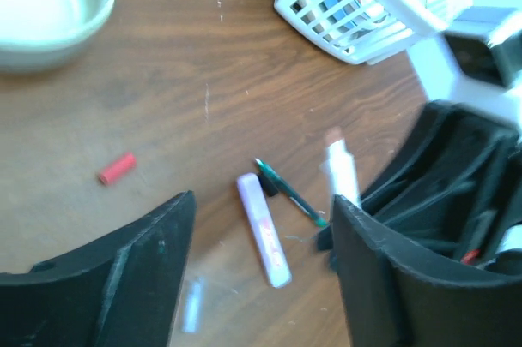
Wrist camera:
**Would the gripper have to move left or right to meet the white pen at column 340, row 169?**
right

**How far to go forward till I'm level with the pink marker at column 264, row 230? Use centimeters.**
8.1

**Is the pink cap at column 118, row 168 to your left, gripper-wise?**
Yep.

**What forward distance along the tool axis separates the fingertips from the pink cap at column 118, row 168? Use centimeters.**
9.0

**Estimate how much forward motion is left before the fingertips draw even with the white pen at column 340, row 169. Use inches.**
1.1

